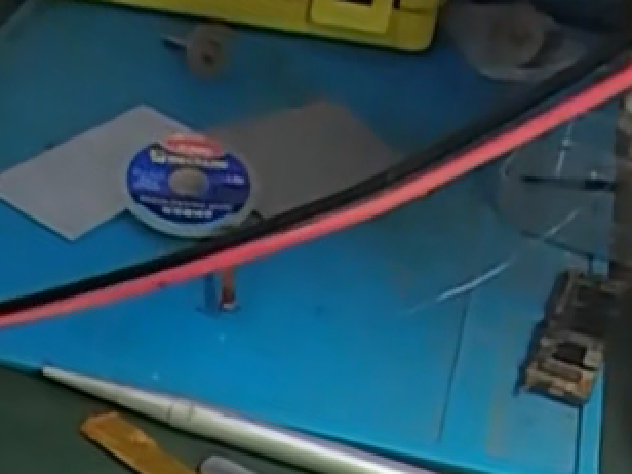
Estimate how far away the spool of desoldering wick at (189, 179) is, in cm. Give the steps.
Edge pixels: (124, 185), (253, 185)
Real span ≈ 4.2 cm
Apparent span = 253 − 124 = 129 px
Focal length ≈ 1170 px
Distance from the camera = focal length × real span ÷ apparent span = 1170 × 4.2 ÷ 129 = 38.1 cm
